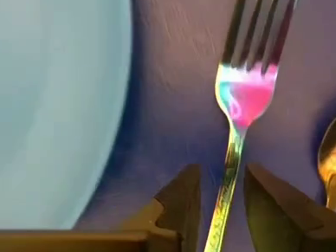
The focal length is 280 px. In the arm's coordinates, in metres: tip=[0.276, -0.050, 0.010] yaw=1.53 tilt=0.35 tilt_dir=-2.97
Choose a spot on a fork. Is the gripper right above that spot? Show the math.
Fork: at (247, 66)
Going straight down, the gripper lands at: (220, 169)
Offset right in the picture ≈ 0.011 m
Offset up in the picture ≈ 0.044 m
Picture right, in the arm's axes = (cos(yaw), sin(yaw)) = (cos(1.53), sin(1.53)) = (0.041, 0.999)
Picture up, in the arm's axes = (-sin(yaw), cos(yaw)) = (-0.999, 0.041)
Move = offset right · picture right + offset up · picture up = 0.011 · (0.041, 0.999) + 0.044 · (-0.999, 0.041) = (-0.044, 0.013) m
Goal = tip + move = (0.276, -0.050) + (-0.044, 0.013) = (0.232, -0.037) m
Length of the move = √((-0.044)² + 0.013²) = 0.046 m
Lined up (within 0.02 m)? 0.046 ≥ 0.02, so no
